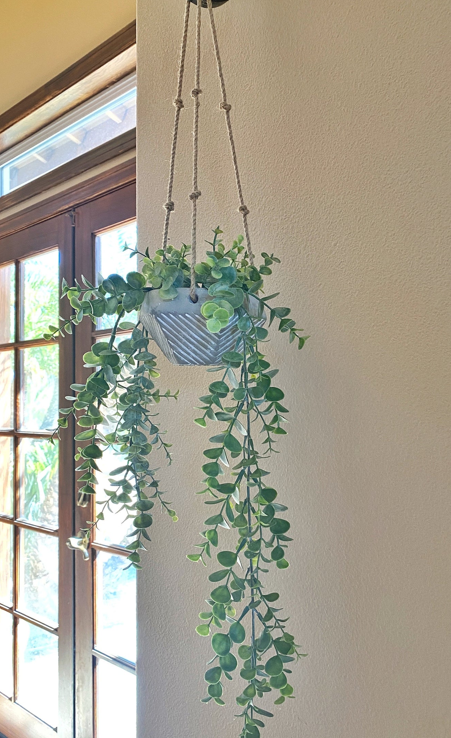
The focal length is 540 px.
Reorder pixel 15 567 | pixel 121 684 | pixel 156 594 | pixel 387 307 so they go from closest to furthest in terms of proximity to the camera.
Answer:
1. pixel 387 307
2. pixel 156 594
3. pixel 121 684
4. pixel 15 567

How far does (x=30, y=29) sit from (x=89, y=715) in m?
2.27

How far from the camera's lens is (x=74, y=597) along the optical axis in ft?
5.68

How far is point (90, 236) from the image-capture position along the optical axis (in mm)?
1729

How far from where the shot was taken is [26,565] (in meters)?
2.01

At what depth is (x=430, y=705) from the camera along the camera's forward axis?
745 millimetres

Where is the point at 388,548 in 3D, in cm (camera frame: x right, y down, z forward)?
(24, 27, 80)

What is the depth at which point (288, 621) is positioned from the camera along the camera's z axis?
35.4 inches

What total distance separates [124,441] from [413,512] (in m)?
0.46

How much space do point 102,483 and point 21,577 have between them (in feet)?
2.28

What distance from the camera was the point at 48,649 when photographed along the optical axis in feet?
6.13

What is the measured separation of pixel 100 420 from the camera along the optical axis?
31.2 inches

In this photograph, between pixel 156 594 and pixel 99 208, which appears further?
pixel 99 208

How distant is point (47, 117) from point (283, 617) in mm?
1857

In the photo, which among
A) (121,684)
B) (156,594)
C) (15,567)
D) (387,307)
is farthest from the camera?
(15,567)

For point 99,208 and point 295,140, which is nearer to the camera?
point 295,140

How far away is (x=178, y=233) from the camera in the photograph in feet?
3.67

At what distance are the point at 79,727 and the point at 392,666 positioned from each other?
4.32 ft

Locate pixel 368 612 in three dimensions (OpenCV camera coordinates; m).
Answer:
(0.22, 0.37, 0.81)

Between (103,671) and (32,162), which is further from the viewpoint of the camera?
(32,162)

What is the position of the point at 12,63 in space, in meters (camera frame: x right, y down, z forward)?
(-0.78, -1.12, 2.01)

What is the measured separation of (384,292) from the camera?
82 centimetres

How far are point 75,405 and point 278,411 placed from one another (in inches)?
12.5
